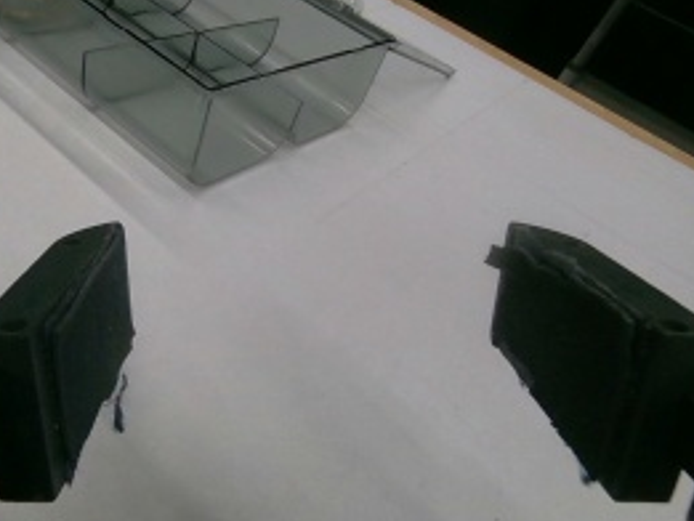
I want to know how far the point at <424, 397> is from the camera. Measure in mm. A rough figure will do. Leave out the unit.
=> 182
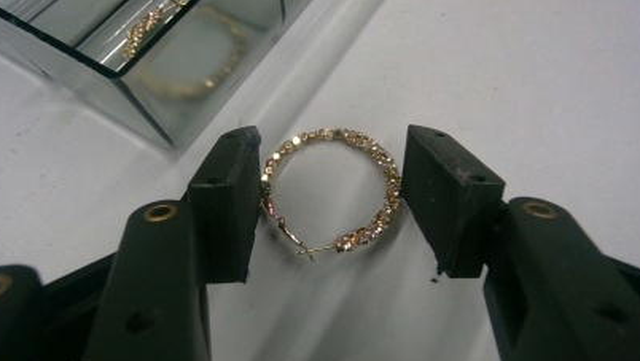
I want to know how far the compartment box at <96, 40> is from the camera. Measure in mm. A rough figure will do. Leave out the unit.
=> 126
